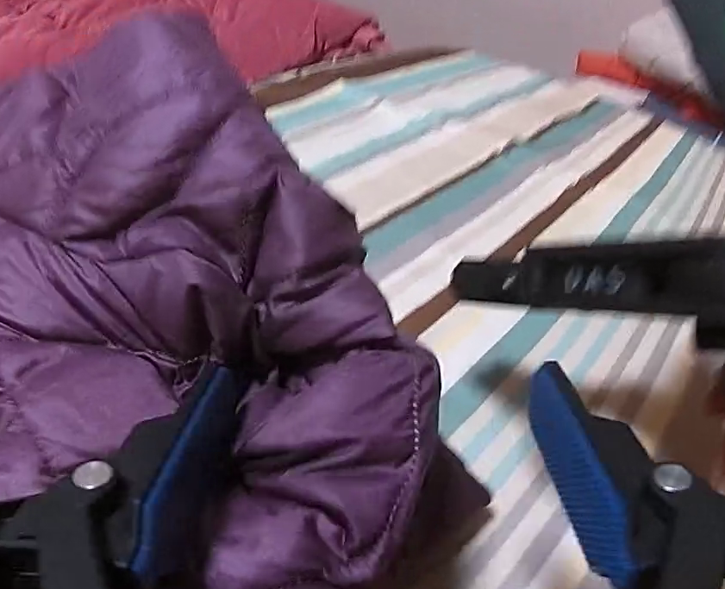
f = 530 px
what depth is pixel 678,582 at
I'd say 5.5 cm.
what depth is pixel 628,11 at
I'd say 102.5 cm.
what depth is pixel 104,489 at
I'd say 7.4 cm.
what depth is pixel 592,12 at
I'd say 109.5 cm.
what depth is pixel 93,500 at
I'd say 7.1 cm.
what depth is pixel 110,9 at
I'd say 99.4 cm.
